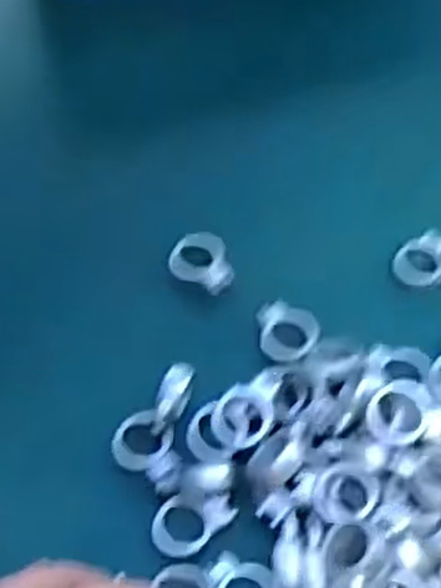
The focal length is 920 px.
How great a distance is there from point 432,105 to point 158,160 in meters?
0.182

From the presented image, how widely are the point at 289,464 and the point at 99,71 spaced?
1.025 ft

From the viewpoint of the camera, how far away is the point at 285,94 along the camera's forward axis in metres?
0.603

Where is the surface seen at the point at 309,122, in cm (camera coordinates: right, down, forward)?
(5.7, -10.9, 58.9)

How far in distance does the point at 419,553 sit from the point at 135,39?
38.7cm

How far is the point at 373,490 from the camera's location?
0.374 m

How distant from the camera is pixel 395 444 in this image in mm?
381

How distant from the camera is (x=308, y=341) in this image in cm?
44.0

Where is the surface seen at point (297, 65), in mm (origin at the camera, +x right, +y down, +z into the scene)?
(51, -151, 611)

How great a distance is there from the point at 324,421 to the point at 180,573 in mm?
90

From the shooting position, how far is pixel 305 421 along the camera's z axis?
1.317ft

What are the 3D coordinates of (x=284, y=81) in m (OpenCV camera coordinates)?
(0.043, -0.139, 0.607)

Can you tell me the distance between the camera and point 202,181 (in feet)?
1.824

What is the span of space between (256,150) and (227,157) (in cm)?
1.9

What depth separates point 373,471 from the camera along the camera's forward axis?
382 millimetres

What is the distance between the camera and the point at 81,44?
0.601 metres

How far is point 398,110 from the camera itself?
0.591 metres
